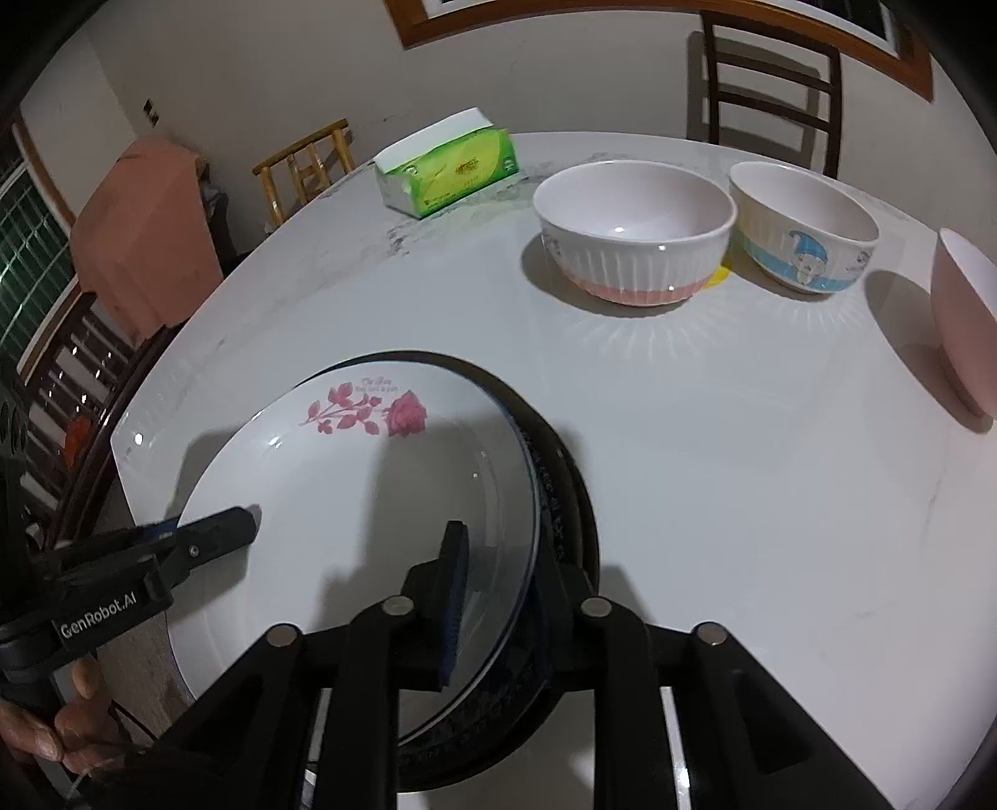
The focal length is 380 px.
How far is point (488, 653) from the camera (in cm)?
9.5
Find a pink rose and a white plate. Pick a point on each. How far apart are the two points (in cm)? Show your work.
Pink rose: pixel (406, 414), depth: about 16.7 cm
White plate: pixel (354, 471), depth: about 17.1 cm
Gap across the image: about 3.7 cm
Depth gap = 17.1 - 16.7 = 0.4 cm
Straight-line distance = sqrt(gap across the image^2 + depth gap^2) = sqrt(3.7^2 + 0.4^2) = 3.7 cm
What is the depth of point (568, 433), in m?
0.175
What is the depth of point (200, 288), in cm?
152.3
